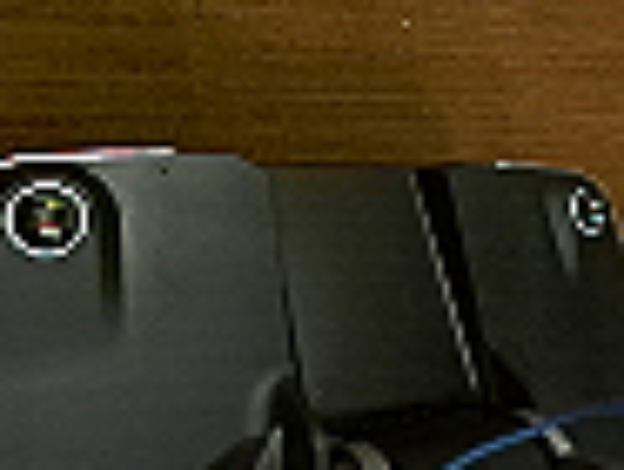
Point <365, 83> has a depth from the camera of 90 centimeters.
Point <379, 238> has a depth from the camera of 61 centimeters.
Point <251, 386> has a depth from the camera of 49 centimeters.
